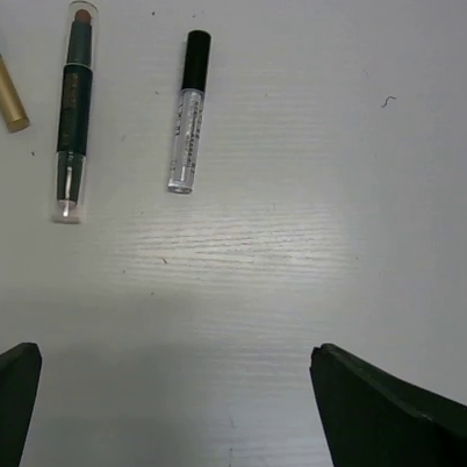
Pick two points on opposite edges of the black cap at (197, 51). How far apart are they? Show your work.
Real size ≈ 3.2 cm
Endpoints: (193, 87), (200, 31)
Size in the image = √((200 - 193)² + (87 - 31)²) = 56 px
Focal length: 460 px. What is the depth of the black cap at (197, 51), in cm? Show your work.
Depth = focal length · real size / size in the image = 460 · 3.2 / 56 = 26.3 cm
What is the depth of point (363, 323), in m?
0.270
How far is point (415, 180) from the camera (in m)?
0.270
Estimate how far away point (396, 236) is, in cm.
27.0
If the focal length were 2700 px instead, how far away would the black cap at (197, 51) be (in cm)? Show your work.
Depth = focal length · real size / size in the image = 2700 · 3.2 / 56 = 154.3 cm
